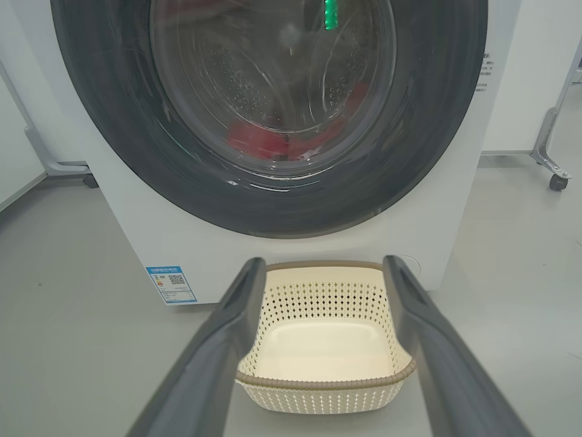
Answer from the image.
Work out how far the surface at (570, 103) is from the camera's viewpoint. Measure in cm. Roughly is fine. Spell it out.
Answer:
one hundred sixty centimetres
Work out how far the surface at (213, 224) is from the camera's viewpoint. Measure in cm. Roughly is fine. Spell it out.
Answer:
forty-six centimetres
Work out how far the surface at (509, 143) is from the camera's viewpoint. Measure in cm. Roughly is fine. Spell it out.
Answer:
ninety-nine centimetres
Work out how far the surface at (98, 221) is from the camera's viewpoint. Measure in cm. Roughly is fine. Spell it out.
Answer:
ninety-five centimetres
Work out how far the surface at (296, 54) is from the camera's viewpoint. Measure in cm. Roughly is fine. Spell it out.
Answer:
forty centimetres
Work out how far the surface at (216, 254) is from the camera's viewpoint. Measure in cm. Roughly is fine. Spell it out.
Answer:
fifty-four centimetres
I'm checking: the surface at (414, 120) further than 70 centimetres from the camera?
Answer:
no
